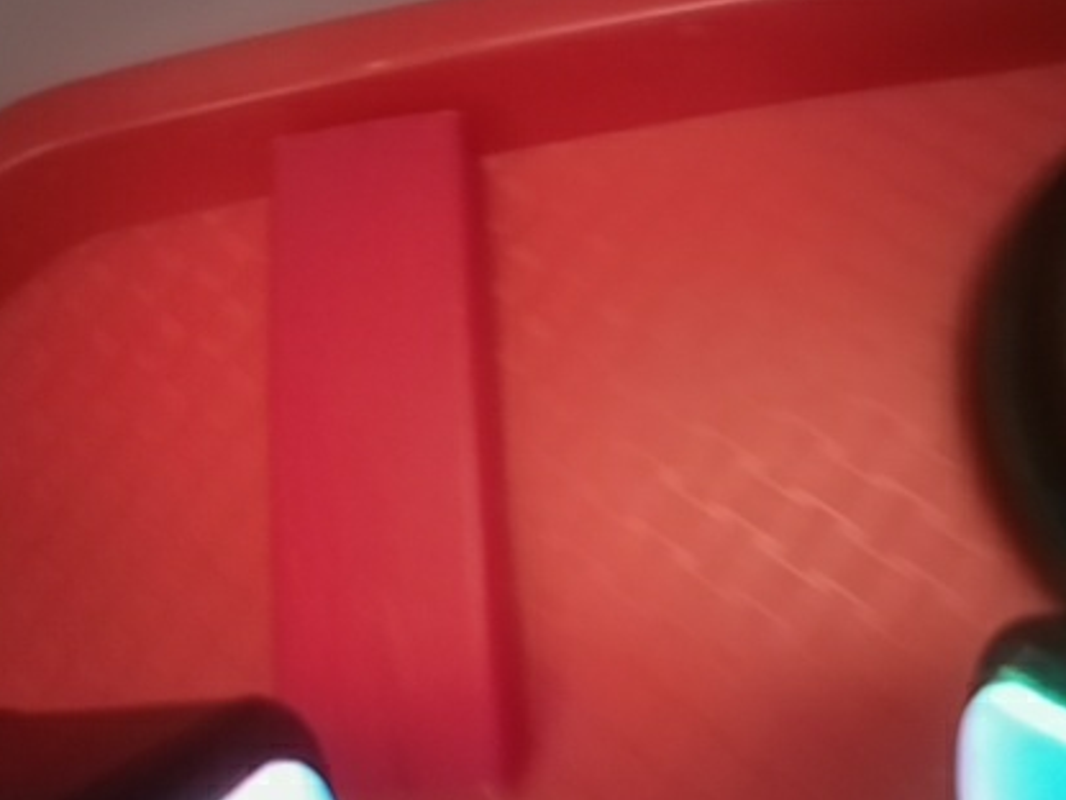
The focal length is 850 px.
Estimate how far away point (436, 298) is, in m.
0.112
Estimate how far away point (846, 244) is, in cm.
12.2
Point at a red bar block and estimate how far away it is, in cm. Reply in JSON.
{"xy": [395, 642], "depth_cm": 10.4}
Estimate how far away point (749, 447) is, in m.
0.117
